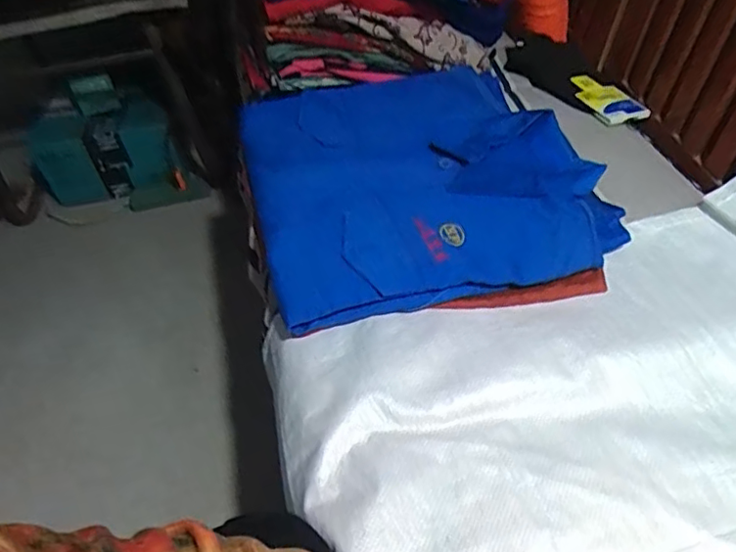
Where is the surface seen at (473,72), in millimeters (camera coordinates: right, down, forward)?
(134, -259, 765)

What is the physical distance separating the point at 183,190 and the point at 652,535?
1.082 meters

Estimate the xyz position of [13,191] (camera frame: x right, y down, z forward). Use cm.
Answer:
(-78.2, -18.7, 132.3)

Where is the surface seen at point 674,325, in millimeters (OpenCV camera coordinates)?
(260, 42, 509)

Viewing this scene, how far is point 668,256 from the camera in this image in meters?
0.563

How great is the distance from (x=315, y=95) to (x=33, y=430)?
30.30 inches

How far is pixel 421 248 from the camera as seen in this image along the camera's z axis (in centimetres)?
55.8

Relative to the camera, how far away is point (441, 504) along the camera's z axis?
0.424 metres

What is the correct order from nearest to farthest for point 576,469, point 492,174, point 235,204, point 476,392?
point 576,469 → point 476,392 → point 492,174 → point 235,204

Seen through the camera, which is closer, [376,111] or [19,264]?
[376,111]

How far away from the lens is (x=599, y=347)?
50.3 centimetres

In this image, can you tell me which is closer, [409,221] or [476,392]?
[476,392]

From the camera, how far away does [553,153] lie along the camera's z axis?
0.637 metres

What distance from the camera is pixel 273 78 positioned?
0.749m

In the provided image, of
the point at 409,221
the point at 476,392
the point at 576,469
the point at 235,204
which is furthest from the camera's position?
the point at 235,204

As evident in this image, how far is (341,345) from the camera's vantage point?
1.711 ft

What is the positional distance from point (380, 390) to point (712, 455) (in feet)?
0.822

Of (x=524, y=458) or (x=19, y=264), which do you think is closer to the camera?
(x=524, y=458)

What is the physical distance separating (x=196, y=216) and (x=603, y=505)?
1.031 metres

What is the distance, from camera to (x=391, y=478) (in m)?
0.434

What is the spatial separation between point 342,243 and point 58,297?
89.4cm

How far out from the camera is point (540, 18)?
33.20 inches

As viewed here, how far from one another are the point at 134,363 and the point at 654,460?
0.923 metres
